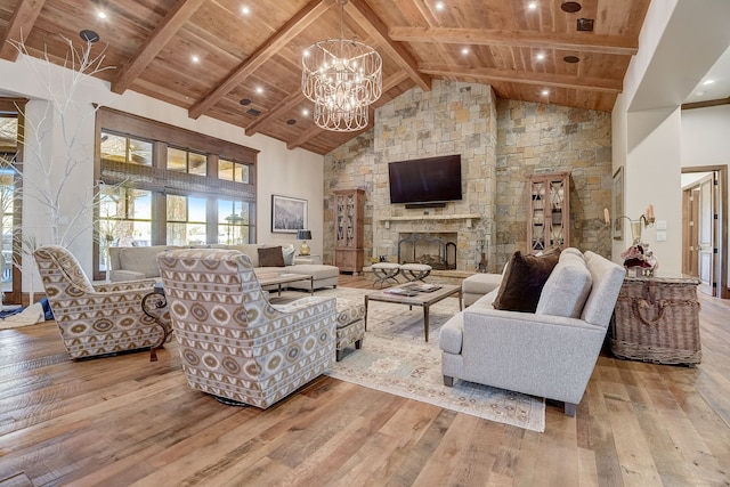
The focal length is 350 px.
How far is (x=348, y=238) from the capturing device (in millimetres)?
8852

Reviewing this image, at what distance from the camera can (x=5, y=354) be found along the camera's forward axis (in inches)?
115

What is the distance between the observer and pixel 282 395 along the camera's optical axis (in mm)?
2043

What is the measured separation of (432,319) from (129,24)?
5328 millimetres

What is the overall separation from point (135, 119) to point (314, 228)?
16.0ft

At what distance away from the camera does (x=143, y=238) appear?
5852mm

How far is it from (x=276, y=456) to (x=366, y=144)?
28.0 ft

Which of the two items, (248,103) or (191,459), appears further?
(248,103)

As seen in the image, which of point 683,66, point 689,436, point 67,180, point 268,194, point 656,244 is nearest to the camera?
point 689,436

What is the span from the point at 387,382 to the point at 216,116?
21.3 feet

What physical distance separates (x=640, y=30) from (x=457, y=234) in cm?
434

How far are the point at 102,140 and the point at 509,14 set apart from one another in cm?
595

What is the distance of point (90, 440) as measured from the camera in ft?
5.59

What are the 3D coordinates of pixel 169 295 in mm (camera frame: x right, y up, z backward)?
(-1122, -301, -1992)

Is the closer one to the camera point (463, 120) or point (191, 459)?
point (191, 459)

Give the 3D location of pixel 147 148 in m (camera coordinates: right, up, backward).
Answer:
(-3.70, 1.61, -5.91)

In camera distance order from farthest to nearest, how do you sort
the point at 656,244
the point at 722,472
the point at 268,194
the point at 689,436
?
the point at 268,194 → the point at 656,244 → the point at 689,436 → the point at 722,472

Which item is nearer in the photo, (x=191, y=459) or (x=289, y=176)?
(x=191, y=459)

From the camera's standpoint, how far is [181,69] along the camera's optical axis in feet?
17.8

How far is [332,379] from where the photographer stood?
245 cm

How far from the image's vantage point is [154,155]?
19.5 ft

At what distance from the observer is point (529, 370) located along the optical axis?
2.00 metres

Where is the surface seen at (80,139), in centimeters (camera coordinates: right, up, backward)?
(-407, 148, -496)
